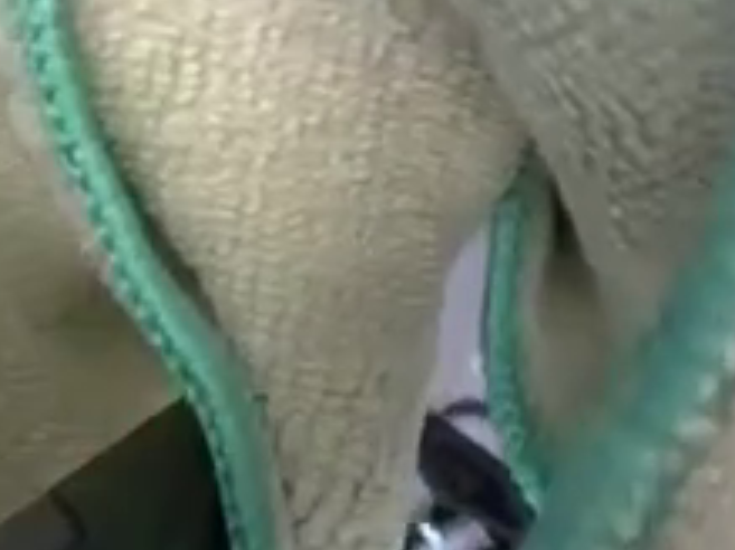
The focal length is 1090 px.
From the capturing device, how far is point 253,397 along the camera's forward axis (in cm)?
8.3

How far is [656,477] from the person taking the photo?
0.219 feet

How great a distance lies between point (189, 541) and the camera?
71 millimetres

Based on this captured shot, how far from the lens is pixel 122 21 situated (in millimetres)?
76

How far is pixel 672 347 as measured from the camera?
66mm

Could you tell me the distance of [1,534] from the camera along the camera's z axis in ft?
0.224

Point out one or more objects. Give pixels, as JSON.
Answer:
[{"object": "sage towel", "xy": [307, 115]}]

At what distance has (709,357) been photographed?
0.213 feet

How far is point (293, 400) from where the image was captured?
8.3 cm
